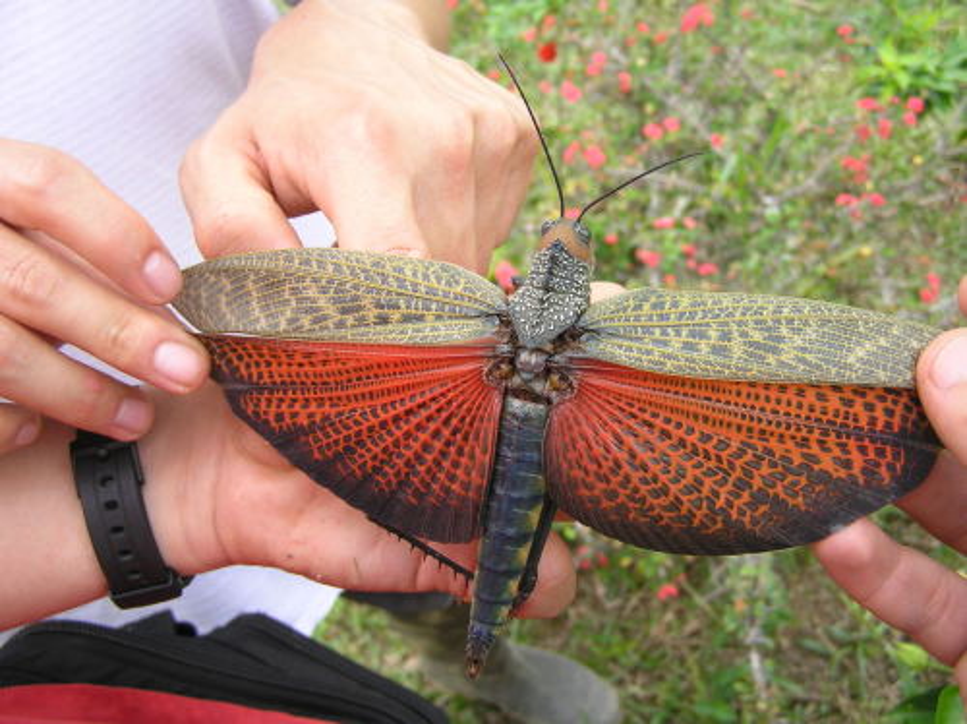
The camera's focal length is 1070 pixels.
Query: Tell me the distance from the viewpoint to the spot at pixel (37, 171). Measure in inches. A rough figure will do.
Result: 11 in
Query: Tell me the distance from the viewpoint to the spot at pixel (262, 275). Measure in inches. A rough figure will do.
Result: 12 in
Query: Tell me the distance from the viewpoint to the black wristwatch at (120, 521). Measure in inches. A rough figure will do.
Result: 14 in
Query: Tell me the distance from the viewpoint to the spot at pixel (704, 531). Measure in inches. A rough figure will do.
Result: 12 in
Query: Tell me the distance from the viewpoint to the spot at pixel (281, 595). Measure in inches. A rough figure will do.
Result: 17 in
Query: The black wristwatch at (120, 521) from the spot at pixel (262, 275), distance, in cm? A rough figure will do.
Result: 10 cm
